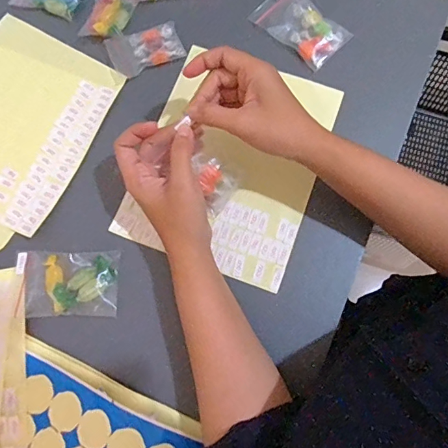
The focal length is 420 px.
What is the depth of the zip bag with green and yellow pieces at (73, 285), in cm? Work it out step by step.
Edges: (16, 273), (118, 273)
Physical size ≈ 8.8 cm
Size in the image = 118 - 16 = 102 px
Depth = focal length · physical size / size in the image = 420 · 8.8 / 102 = 36.2 cm
